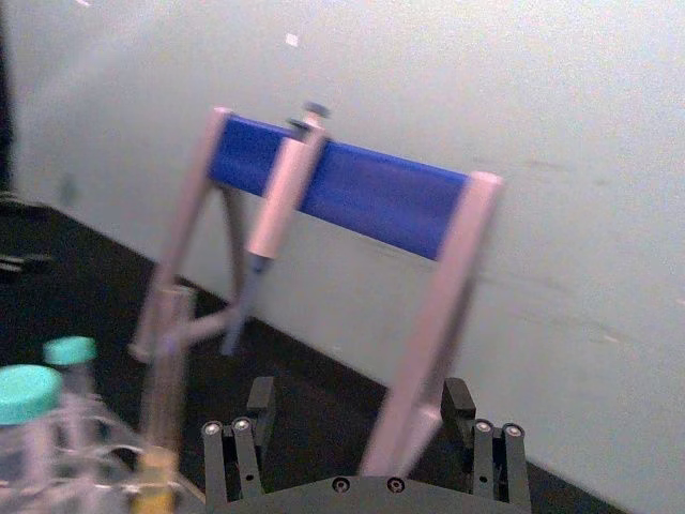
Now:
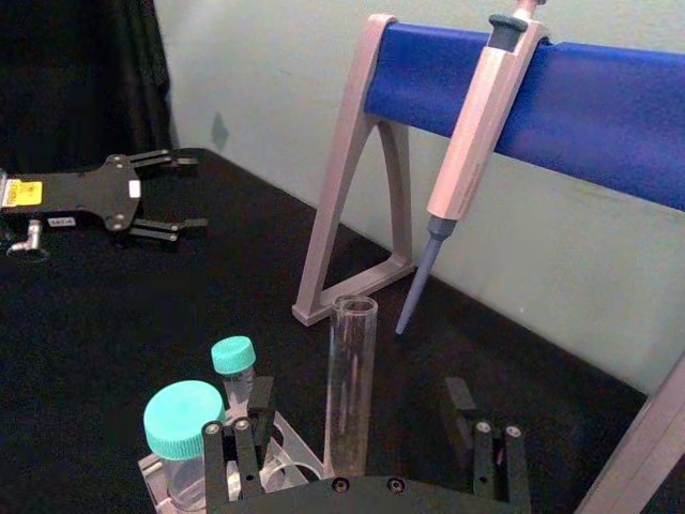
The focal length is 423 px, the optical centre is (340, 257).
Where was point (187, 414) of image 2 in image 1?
[21, 386]
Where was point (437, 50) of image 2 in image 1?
[263, 138]
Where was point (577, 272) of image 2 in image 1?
[372, 314]
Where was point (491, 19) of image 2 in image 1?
[289, 121]
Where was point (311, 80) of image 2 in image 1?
[166, 151]
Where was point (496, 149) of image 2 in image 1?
[300, 209]
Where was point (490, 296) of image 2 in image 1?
[312, 339]
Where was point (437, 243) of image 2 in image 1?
[258, 277]
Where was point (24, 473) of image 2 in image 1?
out of view
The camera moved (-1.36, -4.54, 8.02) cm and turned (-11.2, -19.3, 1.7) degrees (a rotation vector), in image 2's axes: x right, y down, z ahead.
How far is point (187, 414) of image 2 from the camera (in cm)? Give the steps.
Match in image 1: (21, 386)
Lens distortion: small
Without the rotation = (21, 386) rotated by (11.2, 19.3, -1.7) degrees = (214, 292)
Parallax in y = 292 - 414 = -122 px
Pixels from centre = 292 - 257 = 35 px
Depth = (focal length * move down - pixels from centre * move ahead) / parallax = (423 * (-4.54) - 35 * 8.02) / (-122) = (-1920.42 - 280.7) / (-122) = -2201.12 / (-122) = 18.0 cm
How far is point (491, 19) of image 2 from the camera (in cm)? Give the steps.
Match in image 1: (289, 121)
Lens distortion: small
Without the rotation = (289, 121) rotated by (11.2, 19.3, -1.7) degrees = (430, 18)
Parallax in x = 430 - 491 = -61 px
Pixels from centre = 430 - 340 = 90 px
Depth = (focal length * move right - pixels from centre * move ahead) / parallax = (423 * (-1.36) - 90 * 8.02) / (-61) = (-575.28 - 721.8) / (-61) = -1297.08 / (-61) = 21.3 cm
